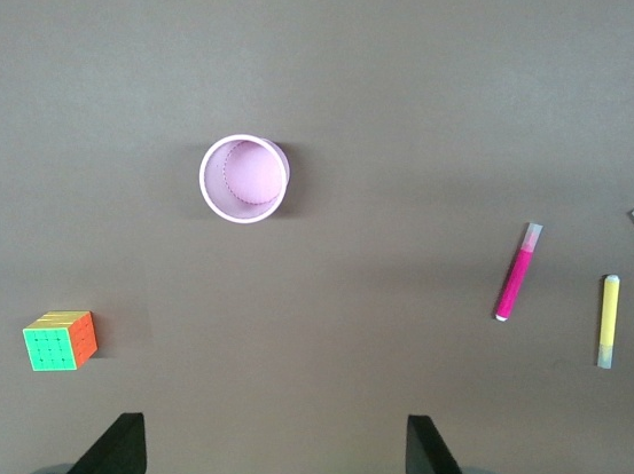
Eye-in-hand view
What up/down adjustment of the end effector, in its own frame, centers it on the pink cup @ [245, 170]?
The gripper should go 15.7 centimetres up.
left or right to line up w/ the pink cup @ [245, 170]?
Left, that's it.
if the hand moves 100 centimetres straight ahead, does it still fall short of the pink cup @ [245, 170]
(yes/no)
No.
